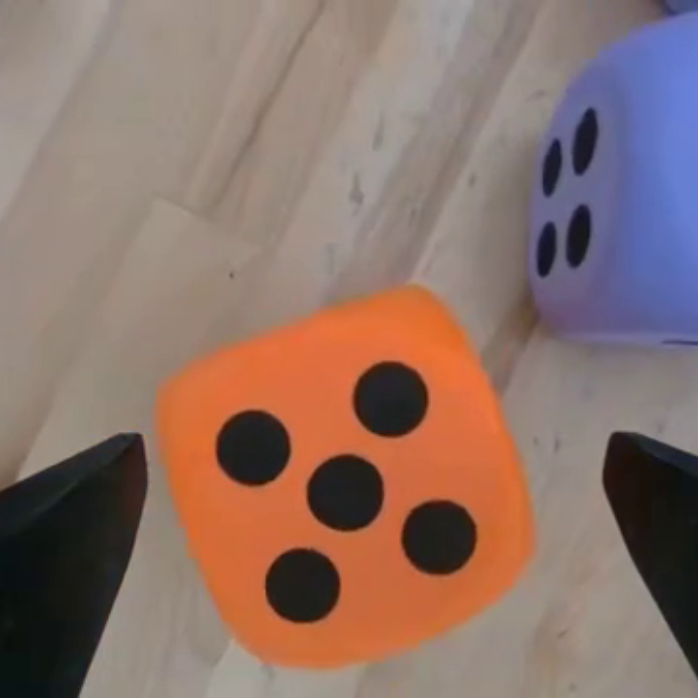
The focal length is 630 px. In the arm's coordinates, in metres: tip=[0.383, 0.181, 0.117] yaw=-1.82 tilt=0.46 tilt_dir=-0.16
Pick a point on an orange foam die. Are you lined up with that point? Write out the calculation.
Orange foam die: pixel (346, 477)
Spot straight below the gripper: (368, 451)
Offset right in the image ≈ -0.005 m
Offset up in the image ≈ -0.006 m
Image right, in the arm's axes = (cos(yaw), sin(yaw)) = (cos(-1.82), sin(-1.82)) = (-0.247, -0.969)
Image up, in the arm's axes = (-sin(yaw), cos(yaw)) = (0.969, -0.247)
Move = offset right · image right + offset up · image up = -0.005 · (-0.247, -0.969) + (-0.006) · (0.969, -0.247) = (-0.005, 0.006) m
Goal = tip + move = (0.383, 0.181) + (-0.005, 0.006) = (0.378, 0.187) m
Distance to move = √((-0.005)² + 0.006²) = 0.008 m
Lined up (within 0.02 m)? 0.008 < 0.02, so yes
